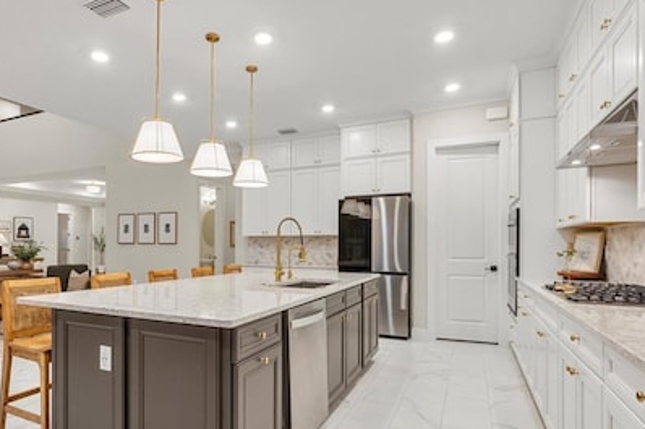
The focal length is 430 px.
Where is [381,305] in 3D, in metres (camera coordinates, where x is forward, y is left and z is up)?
(5.49, -0.70, -1.16)

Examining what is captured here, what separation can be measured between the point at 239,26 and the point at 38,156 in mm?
7487

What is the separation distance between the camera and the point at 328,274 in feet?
14.7

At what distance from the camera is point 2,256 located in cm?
910

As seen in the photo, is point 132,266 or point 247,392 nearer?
point 247,392

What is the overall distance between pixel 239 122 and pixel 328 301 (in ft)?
12.3

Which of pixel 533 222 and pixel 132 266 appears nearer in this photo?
pixel 533 222

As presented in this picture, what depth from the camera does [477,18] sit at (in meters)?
3.51

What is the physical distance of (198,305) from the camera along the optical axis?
2.02 m

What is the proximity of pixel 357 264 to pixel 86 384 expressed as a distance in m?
4.02

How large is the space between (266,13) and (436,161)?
3128mm

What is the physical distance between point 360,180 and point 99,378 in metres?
4.40

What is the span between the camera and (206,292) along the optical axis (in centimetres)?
263

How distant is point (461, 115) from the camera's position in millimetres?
5567

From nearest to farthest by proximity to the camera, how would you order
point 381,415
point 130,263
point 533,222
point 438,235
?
1. point 381,415
2. point 533,222
3. point 438,235
4. point 130,263

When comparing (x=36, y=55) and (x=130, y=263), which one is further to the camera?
(x=130, y=263)

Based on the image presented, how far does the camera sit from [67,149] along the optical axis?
8131 millimetres

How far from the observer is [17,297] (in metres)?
2.25

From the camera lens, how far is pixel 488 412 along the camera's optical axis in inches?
127

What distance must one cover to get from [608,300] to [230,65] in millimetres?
3383

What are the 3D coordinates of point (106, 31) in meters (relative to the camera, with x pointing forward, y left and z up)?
(3.23, 1.73, 1.45)

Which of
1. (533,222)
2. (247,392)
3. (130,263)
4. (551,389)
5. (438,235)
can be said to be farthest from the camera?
(130,263)

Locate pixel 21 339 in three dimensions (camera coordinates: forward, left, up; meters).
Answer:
(2.32, 1.84, -0.76)
